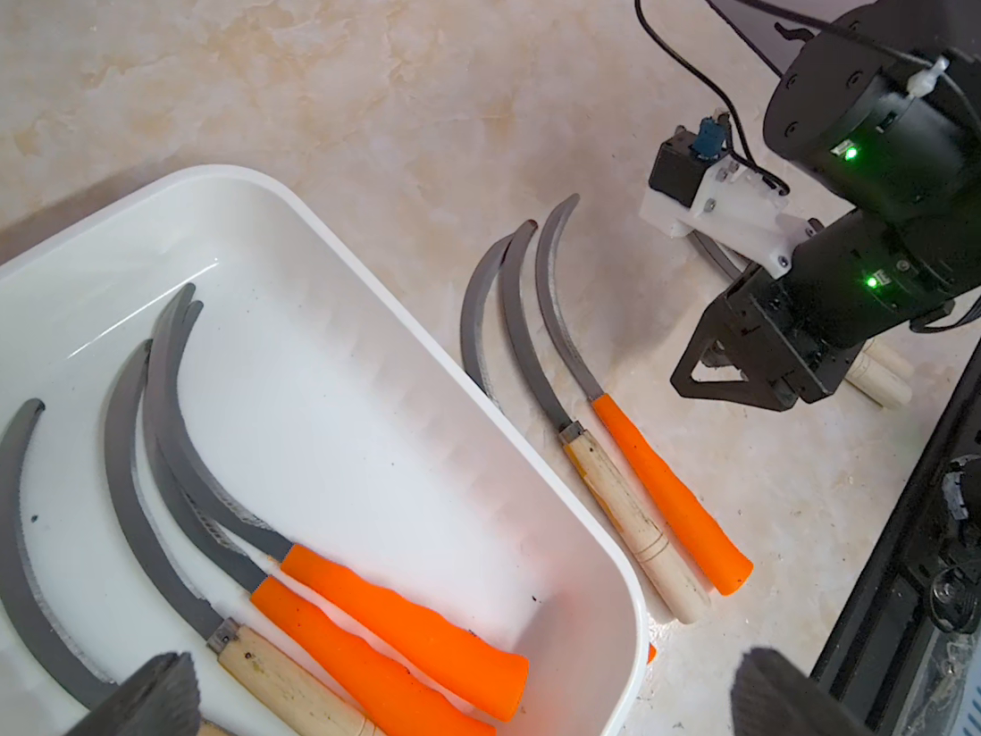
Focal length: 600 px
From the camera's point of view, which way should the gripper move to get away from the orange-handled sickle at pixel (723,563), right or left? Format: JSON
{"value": "left"}
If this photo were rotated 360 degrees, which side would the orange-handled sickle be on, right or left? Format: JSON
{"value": "right"}
